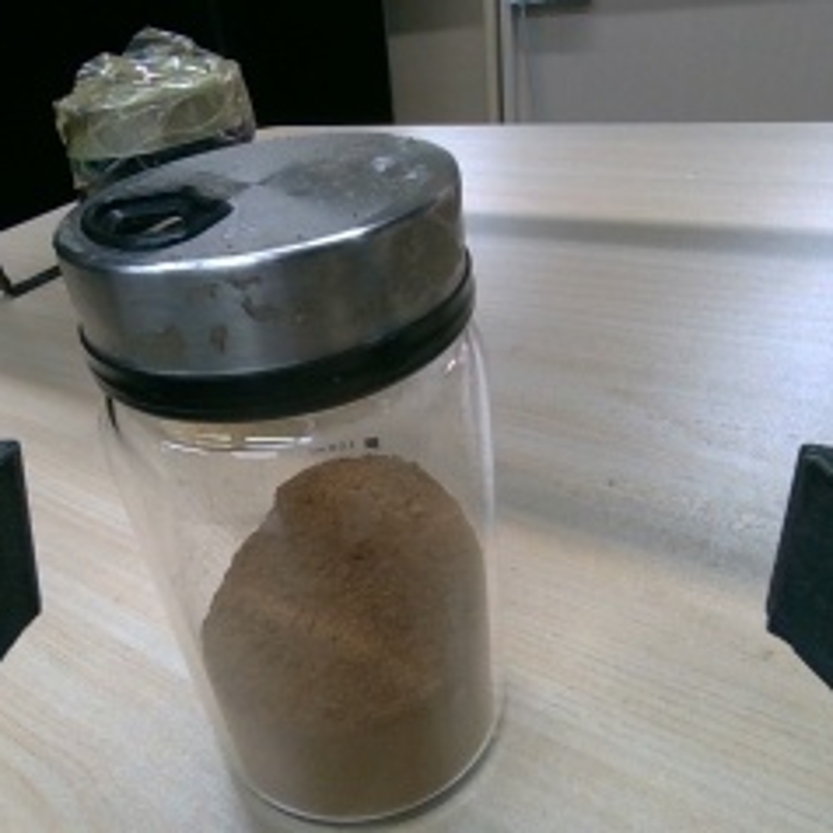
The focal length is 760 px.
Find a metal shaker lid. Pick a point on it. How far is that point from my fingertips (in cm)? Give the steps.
Where the fingertips would meet: at (387, 457), depth ≈ 11.2 cm
Metal shaker lid: at (264, 264), depth ≈ 8.1 cm
Ahead = object depth - fingertip depth = 8.1 - 11.2 = -3.1 cm
Right of the fingertips ≈ -1.6 cm
Down from the fingertips ≈ -2.2 cm
Straight-line distance = sqrt(ahead^2 + right^2 + down^2) = sqrt((-3.1)^2 + (-1.6)^2 + (-2.2)^2) = 4.1 cm
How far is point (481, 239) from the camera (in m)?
0.372
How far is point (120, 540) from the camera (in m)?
0.217
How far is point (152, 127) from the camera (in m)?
0.205
